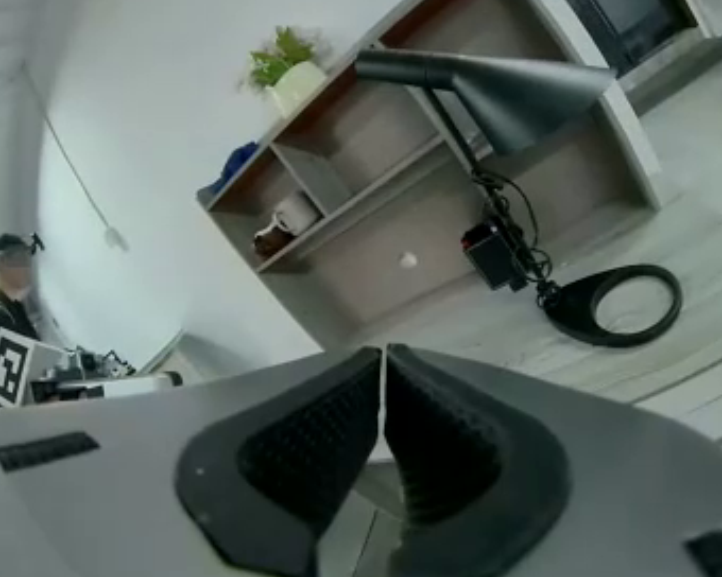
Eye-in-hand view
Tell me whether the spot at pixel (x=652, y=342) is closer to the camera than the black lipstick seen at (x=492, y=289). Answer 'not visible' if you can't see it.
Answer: not visible
